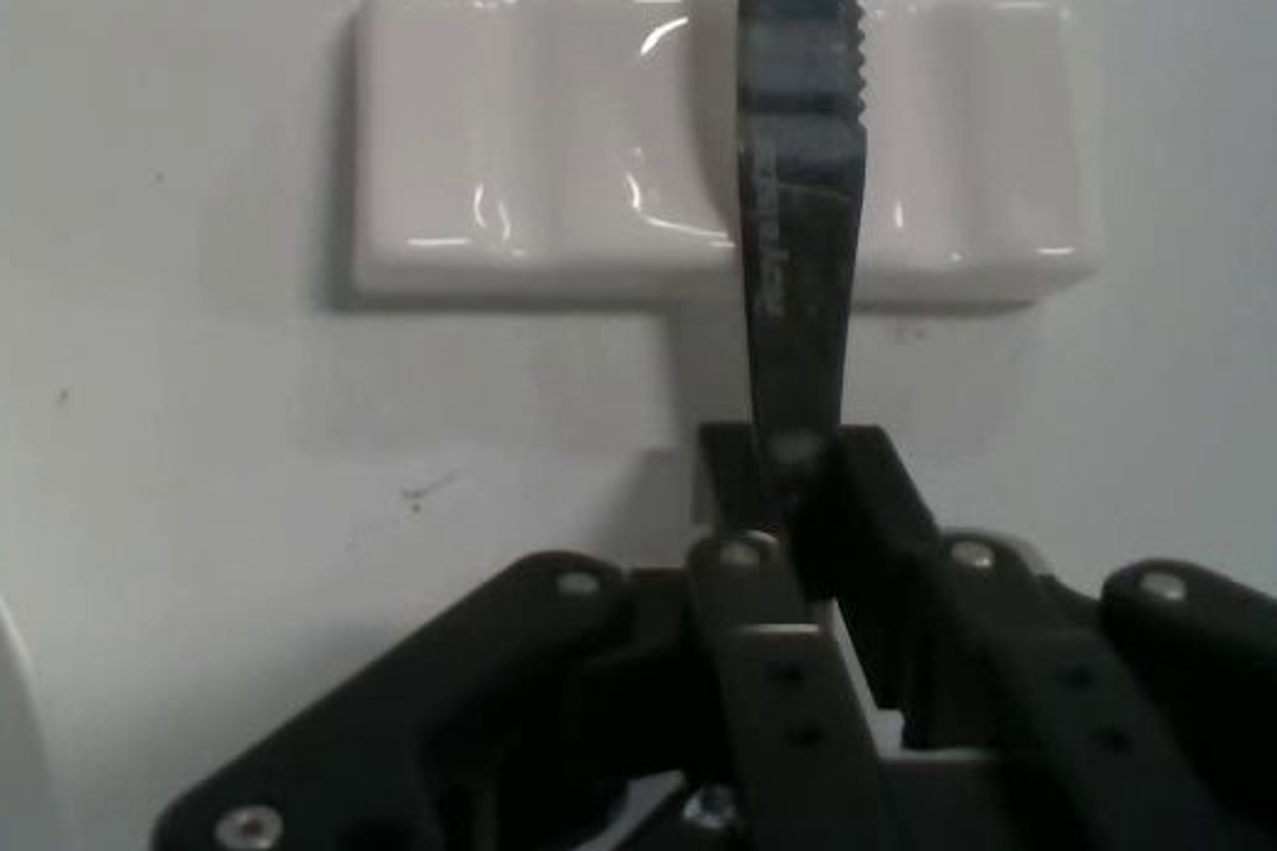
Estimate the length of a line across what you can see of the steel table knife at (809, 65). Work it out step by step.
Physical span ≈ 1.6 cm
Edge pixels: (738, 65), (864, 65)
Apparent span = 864 − 738 = 126 px
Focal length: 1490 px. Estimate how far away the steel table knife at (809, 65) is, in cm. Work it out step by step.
Distance from the camera = focal length × physical span ÷ apparent span = 1490 × 1.6 ÷ 126 = 18.9 cm
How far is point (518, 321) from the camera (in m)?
0.21
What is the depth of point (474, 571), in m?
0.21
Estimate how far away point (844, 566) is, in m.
0.17
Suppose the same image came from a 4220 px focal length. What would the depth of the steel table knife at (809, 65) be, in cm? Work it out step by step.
Distance from the camera = focal length × physical span ÷ apparent span = 4220 × 1.6 ÷ 126 = 53.6 cm
